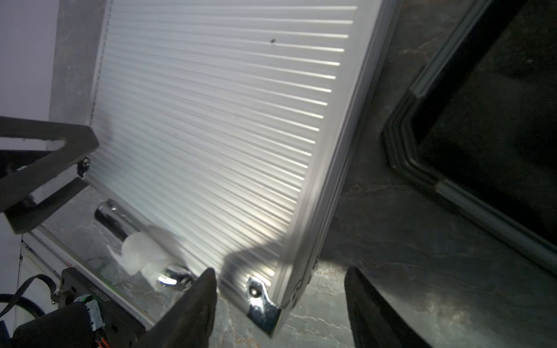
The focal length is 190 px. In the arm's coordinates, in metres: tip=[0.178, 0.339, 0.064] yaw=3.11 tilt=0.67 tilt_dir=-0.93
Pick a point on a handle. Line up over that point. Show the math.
Handle: at (135, 234)
Going straight down, the gripper lands at: (281, 280)
Error right in the picture ~ -0.087 m
Error up in the picture ~ 0.014 m
Picture right, in the arm's axes = (cos(yaw), sin(yaw)) = (cos(3.11), sin(3.11)) = (-1.000, 0.032)
Picture up, in the arm's axes = (-sin(yaw), cos(yaw)) = (-0.032, -1.000)
Move = error right * picture right + error up * picture up = -0.087 * (-1.000, 0.032) + 0.014 * (-0.032, -1.000) = (0.087, -0.017) m
Goal = tip + move = (0.178, 0.339) + (0.087, -0.017) = (0.265, 0.322) m
Length of the move = sqrt(0.087**2 + (-0.017)**2) = 0.089 m
Lined up before moving (within 0.02 m)? 0.089 >= 0.02, so no
